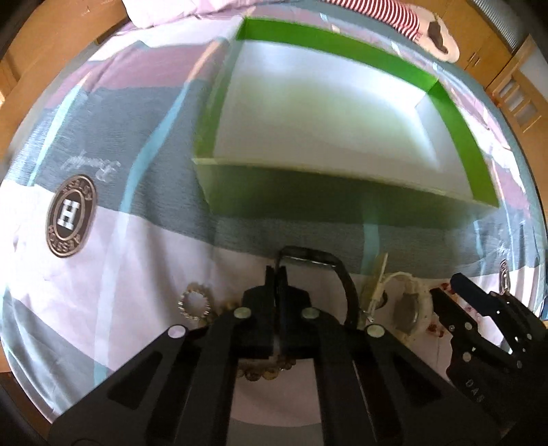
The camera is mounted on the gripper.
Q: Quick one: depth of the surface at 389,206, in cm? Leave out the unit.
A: 12.6
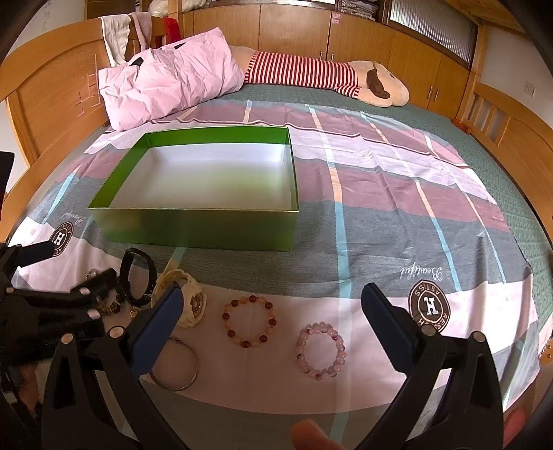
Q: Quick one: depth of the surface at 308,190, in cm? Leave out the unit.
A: 34.3
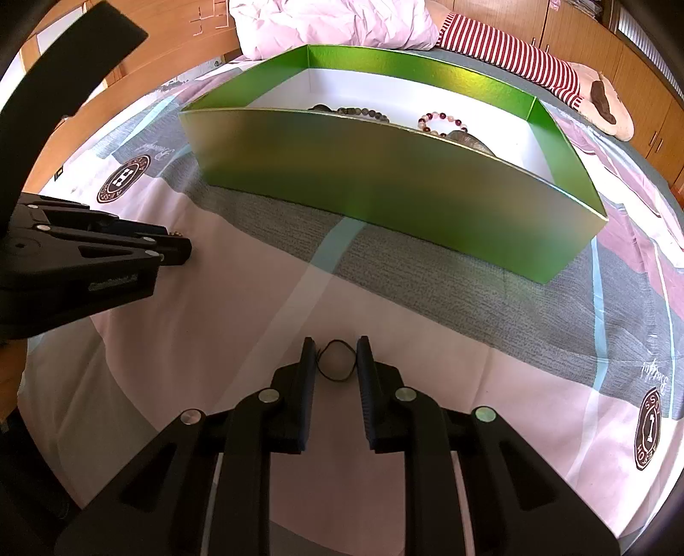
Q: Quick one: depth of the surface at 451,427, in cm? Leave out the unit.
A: 6.5
